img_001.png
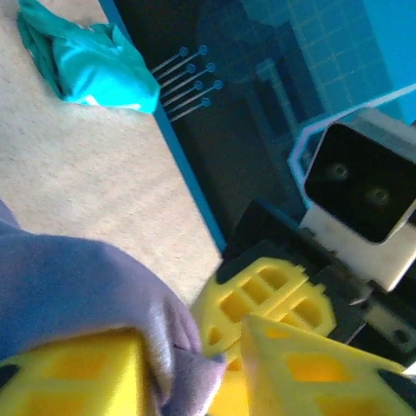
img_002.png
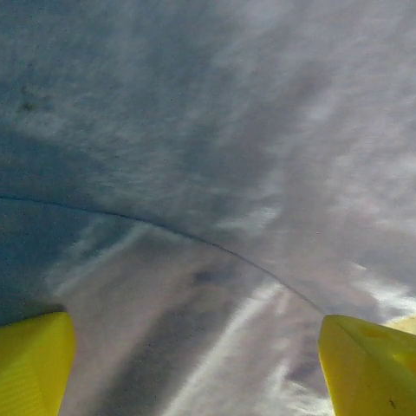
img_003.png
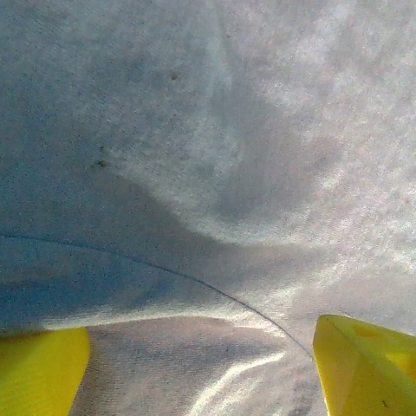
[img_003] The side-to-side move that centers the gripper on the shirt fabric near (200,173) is 0.1 cm to the right.
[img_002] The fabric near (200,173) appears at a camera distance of 10.3 cm.
